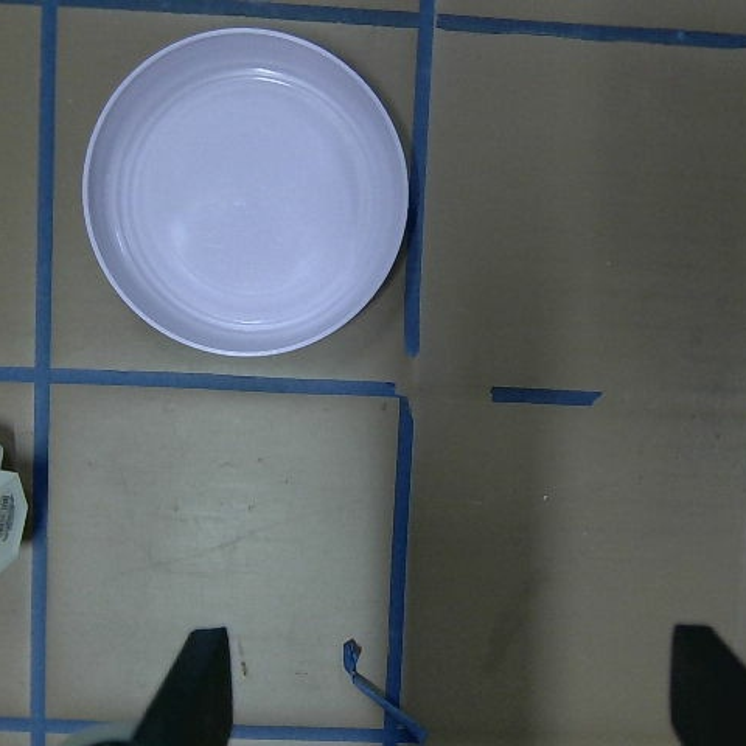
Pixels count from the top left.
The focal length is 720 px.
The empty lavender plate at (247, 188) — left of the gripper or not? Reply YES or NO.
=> YES
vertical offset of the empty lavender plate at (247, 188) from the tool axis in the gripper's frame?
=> 14.5 cm up.
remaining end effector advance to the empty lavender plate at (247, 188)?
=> Roughly 32.1 cm.
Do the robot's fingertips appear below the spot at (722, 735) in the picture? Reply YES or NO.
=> NO.
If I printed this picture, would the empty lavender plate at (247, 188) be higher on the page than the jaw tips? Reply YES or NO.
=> YES.
